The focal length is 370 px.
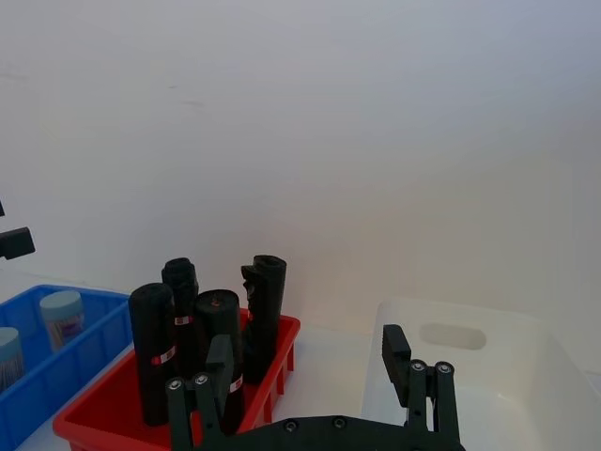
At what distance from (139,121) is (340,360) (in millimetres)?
485

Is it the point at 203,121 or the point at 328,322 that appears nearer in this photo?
the point at 203,121

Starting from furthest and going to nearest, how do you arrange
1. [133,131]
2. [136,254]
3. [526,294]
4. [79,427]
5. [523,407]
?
[136,254] → [133,131] → [526,294] → [523,407] → [79,427]

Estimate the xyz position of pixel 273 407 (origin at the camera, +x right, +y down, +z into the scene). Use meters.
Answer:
(-0.031, 0.220, 0.446)

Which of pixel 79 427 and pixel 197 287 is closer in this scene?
pixel 79 427

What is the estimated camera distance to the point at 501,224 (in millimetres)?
482

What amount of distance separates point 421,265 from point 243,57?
1.273 feet

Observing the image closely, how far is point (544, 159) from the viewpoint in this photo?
447mm

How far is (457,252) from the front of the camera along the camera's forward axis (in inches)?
20.08

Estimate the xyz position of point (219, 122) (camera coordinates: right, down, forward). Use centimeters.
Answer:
(-12.1, -15.6, 55.7)

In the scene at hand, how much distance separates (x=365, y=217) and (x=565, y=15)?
32.1 cm

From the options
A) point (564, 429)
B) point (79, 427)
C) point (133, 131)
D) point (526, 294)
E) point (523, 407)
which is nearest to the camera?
point (79, 427)

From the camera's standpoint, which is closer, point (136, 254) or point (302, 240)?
point (302, 240)

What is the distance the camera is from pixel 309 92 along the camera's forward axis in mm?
506

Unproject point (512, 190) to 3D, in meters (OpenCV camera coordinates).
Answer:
(0.271, -0.045, 0.467)

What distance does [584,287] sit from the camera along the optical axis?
475 millimetres

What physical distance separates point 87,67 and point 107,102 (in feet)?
0.201

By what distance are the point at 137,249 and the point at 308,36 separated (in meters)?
0.463

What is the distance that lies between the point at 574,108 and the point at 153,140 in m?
0.580

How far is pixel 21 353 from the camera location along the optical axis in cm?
45.0

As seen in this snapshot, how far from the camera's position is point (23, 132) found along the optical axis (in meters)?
0.658

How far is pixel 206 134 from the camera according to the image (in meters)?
0.569

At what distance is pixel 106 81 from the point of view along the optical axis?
1.923 feet
